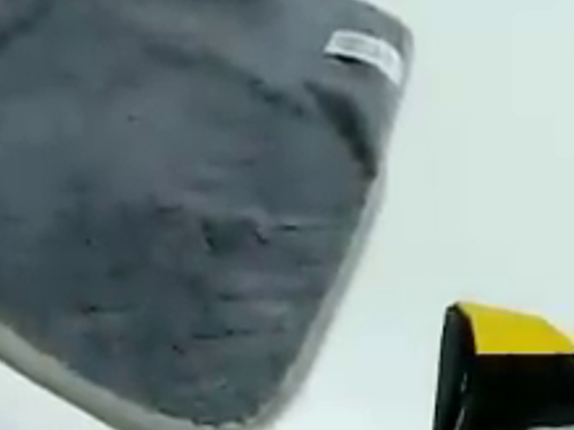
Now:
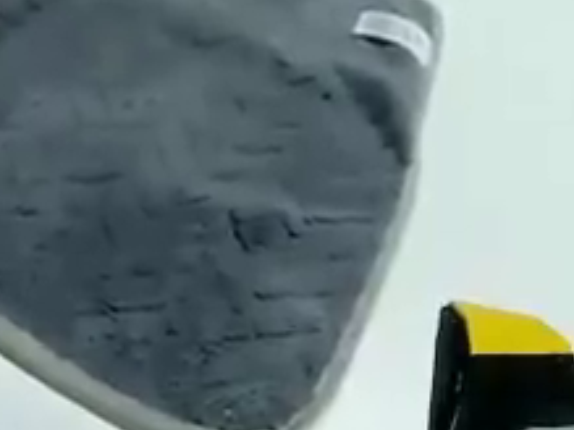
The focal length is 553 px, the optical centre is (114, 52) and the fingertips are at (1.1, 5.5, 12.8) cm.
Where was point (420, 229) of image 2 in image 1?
[386, 235]
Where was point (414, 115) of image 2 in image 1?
[381, 129]
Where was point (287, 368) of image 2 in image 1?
[254, 364]
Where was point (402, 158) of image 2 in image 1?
[369, 169]
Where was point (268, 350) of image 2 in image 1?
[236, 347]
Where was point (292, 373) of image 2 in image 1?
[259, 369]
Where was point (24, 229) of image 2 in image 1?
[10, 235]
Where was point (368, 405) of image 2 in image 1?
[334, 398]
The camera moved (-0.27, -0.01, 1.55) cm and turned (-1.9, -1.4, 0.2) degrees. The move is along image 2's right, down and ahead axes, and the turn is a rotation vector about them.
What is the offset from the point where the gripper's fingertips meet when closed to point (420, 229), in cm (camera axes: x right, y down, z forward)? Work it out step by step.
Same point in image 1: (386, 235)
Lens distortion: too large to triangulate
Estimated depth ≈ 19.8 cm
Right of the camera ≈ 12.8 cm
Down from the camera ≈ 7.4 cm
From the fingertips = (right, down, depth) − fingertips = (12.8, 7.4, 19.8) − (1.1, 5.5, 12.8) = (11.7, 1.9, 7.0) cm
Between the fingers? no
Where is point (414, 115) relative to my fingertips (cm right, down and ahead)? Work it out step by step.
Same point in image 1: (381, 129)
Lens distortion: too large to triangulate
Estimated depth ≈ 24.5 cm
Right of the camera ≈ 14.8 cm
Down from the camera ≈ 3.1 cm
From the fingertips = (right, down, depth) − fingertips = (14.8, 3.1, 24.5) − (1.1, 5.5, 12.8) = (13.7, -2.4, 11.7) cm
Between the fingers? no
